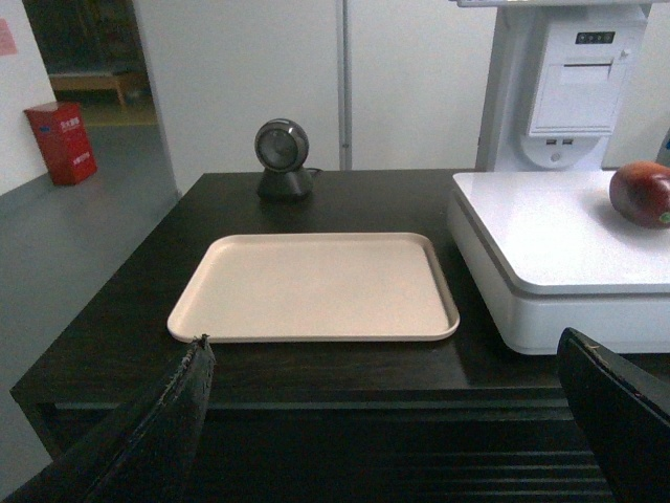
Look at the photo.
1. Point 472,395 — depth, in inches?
Approx. 14 inches
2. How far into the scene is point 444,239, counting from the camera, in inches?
Approx. 23 inches
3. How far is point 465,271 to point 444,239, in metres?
Approx. 0.09 metres
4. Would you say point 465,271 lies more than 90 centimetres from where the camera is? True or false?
False
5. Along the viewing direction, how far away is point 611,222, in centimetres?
Approx. 44 centimetres
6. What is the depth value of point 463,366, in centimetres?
Approx. 39 centimetres
